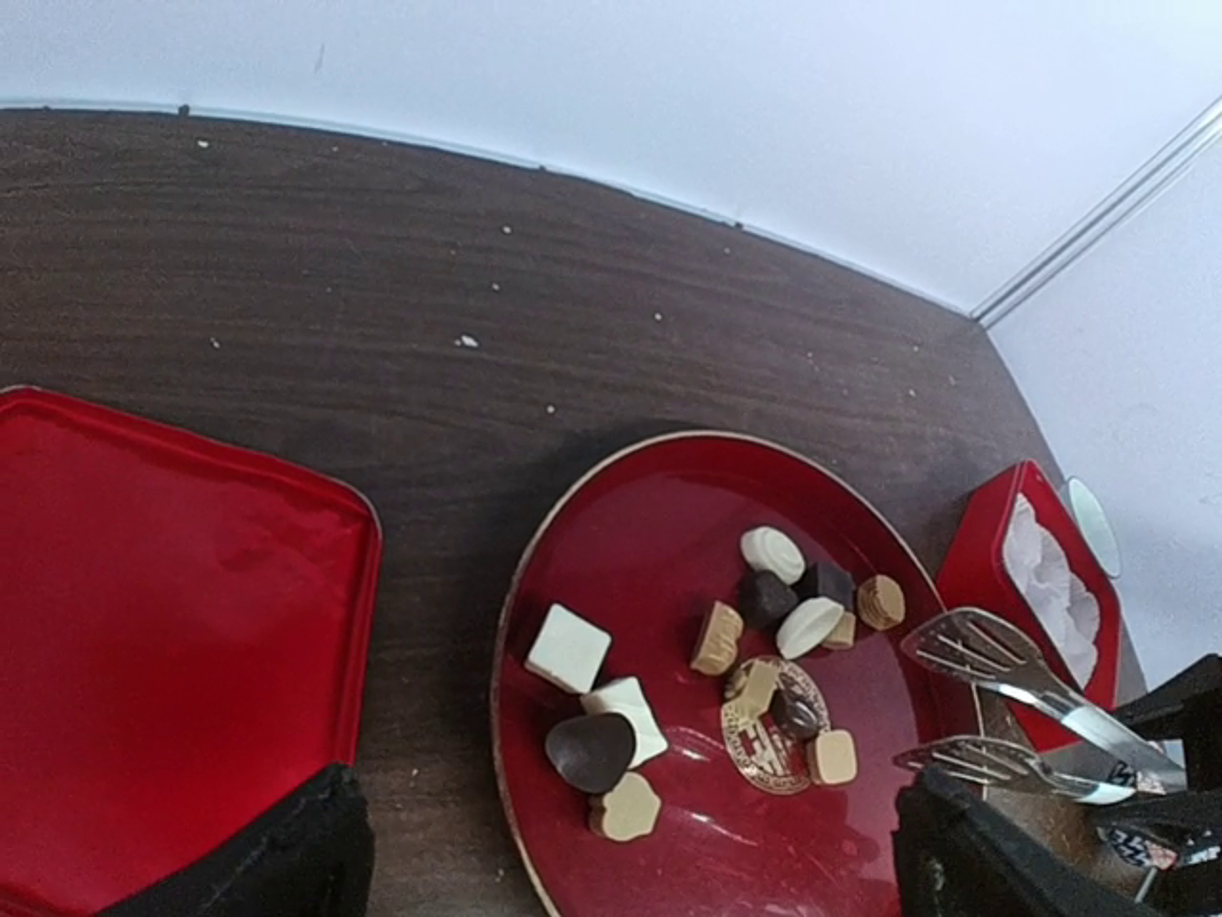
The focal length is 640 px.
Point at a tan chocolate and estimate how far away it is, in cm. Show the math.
Location: (715, 654)
Endpoints: (708, 675), (731, 608)
Span in the image = sqrt((731 - 708)^2 + (675 - 608)^2) = 71 px
Physical span: about 3.2 cm
Distance from the camera = focal length * physical span / span in the image = 640 * 3.2 / 71 = 28.8 cm
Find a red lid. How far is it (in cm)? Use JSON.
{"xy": [188, 577], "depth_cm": 19.4}
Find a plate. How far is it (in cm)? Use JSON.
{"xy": [638, 545], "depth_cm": 30.4}
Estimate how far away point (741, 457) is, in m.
0.349
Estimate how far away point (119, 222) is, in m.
0.239
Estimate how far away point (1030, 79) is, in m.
0.461
